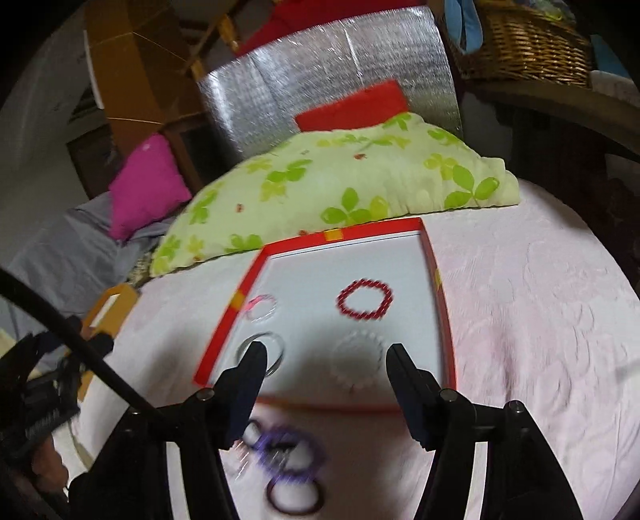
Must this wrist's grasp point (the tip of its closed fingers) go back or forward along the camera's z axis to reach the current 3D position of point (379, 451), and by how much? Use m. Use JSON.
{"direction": "forward", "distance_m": 0.031}

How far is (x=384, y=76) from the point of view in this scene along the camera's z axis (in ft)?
2.06

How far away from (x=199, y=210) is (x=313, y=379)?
49.3cm

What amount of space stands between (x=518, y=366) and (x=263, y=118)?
109.5 centimetres

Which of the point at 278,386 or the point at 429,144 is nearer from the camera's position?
the point at 278,386

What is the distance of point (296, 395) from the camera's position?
219 millimetres

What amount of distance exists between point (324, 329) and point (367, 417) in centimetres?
11.2

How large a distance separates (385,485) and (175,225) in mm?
726

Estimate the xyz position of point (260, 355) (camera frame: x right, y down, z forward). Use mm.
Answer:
(-29, 34, 106)

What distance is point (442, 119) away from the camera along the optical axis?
0.67m

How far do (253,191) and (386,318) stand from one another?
1.213ft

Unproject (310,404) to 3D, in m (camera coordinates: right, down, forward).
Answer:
(-0.013, 0.114, 0.208)

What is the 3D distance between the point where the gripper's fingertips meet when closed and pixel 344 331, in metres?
0.13

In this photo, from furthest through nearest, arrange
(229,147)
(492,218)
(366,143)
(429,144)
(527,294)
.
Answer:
(229,147) → (366,143) → (429,144) → (492,218) → (527,294)

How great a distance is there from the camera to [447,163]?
34.6cm

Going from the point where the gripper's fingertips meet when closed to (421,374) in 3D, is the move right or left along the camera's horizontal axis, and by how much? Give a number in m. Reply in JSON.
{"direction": "right", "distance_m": 0.037}

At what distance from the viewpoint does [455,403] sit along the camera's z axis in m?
0.07

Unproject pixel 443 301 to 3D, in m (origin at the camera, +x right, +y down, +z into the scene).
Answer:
(0.116, 0.020, 0.220)

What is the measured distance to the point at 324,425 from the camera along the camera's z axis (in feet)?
0.63

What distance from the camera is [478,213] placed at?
35.5cm

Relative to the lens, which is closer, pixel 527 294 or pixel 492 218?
pixel 527 294

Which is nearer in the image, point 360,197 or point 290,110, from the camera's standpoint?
point 360,197

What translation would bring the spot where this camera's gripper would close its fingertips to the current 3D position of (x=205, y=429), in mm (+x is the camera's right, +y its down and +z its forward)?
(-37, 8, -71)

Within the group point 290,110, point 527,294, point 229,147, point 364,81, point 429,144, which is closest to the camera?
point 527,294

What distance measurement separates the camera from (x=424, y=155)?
36.6 centimetres

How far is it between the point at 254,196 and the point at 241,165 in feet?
0.63

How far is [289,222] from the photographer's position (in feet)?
1.44
